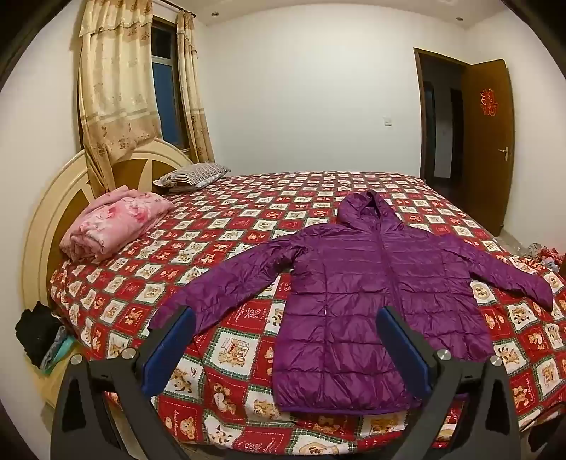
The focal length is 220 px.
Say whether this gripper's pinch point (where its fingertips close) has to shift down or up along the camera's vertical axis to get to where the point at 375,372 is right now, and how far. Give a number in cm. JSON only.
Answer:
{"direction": "down", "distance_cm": 15.7}

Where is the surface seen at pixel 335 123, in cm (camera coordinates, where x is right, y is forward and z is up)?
(55.2, 208.8, 131.5)

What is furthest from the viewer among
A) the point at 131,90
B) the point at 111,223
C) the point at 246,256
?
the point at 131,90

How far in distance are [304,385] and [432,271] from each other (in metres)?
0.390

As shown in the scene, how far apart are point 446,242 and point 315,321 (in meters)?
0.470

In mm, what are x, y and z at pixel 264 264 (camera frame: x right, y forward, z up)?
(-50, 527, -50)

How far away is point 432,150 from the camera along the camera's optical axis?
3.207m

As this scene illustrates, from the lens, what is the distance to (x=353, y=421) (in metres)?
0.222

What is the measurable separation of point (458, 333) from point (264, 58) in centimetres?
276.2

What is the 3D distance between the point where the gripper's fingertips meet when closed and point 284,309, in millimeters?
279

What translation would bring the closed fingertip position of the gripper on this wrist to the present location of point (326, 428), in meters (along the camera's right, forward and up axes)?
(0.059, 0.093, -0.228)

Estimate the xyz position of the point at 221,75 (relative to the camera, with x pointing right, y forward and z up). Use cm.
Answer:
(-74.7, 192.3, 198.6)

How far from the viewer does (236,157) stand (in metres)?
2.431

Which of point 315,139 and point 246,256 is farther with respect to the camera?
point 315,139

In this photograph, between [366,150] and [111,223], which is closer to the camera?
[111,223]

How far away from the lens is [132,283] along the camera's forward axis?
522 mm

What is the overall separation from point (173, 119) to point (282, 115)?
1161mm

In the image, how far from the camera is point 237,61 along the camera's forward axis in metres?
1.821

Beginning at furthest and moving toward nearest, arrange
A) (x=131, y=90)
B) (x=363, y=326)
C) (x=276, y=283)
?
(x=131, y=90), (x=276, y=283), (x=363, y=326)

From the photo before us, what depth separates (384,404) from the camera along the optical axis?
221 millimetres

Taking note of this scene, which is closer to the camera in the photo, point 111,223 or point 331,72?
point 111,223

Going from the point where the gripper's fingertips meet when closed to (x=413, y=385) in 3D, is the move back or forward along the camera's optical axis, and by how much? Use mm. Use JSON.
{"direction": "back", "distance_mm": 64}

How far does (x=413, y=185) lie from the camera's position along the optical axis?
115.5 centimetres

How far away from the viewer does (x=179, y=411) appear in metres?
0.235

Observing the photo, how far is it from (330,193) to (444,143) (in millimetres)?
3943

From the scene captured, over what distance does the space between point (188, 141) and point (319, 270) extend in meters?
1.997

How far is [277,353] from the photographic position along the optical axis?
0.319 meters
